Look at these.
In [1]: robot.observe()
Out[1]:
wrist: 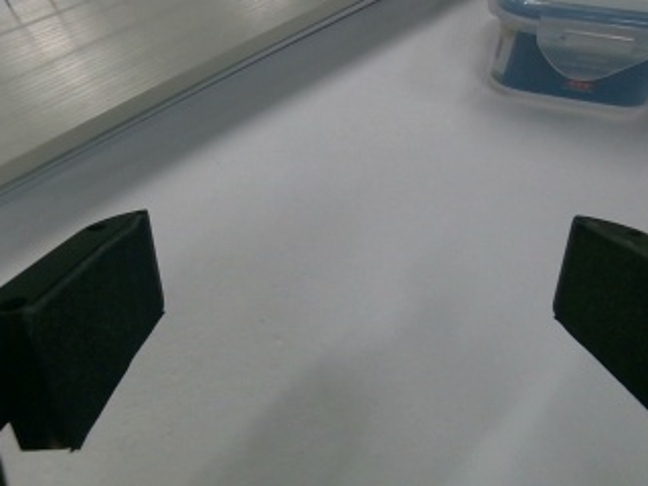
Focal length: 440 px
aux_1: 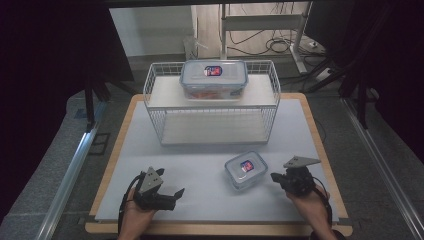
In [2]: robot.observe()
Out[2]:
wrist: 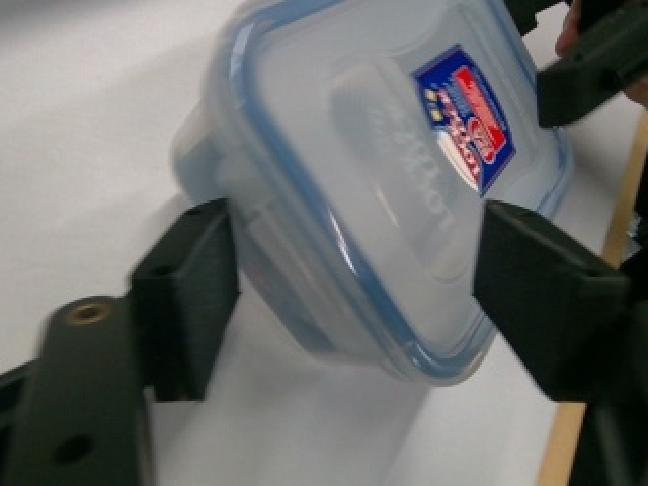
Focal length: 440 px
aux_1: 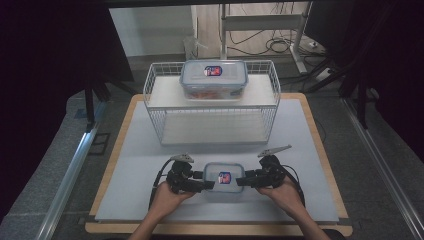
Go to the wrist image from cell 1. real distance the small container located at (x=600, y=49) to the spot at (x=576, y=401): 16 centimeters.
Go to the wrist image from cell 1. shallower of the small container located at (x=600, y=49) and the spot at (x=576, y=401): The spot at (x=576, y=401).
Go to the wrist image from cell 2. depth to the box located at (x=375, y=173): 10 centimeters.
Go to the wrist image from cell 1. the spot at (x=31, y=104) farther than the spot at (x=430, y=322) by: 6 centimeters.
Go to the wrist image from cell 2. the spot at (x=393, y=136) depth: 10 centimeters.
